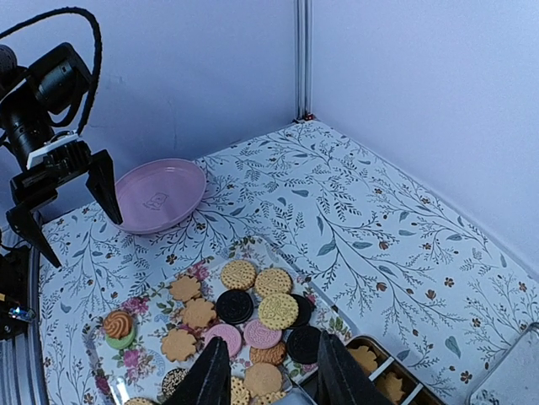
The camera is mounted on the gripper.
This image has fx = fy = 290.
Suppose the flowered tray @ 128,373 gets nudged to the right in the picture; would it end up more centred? yes
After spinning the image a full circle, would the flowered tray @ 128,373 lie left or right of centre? left
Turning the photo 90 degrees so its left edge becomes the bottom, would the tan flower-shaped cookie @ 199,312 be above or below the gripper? below
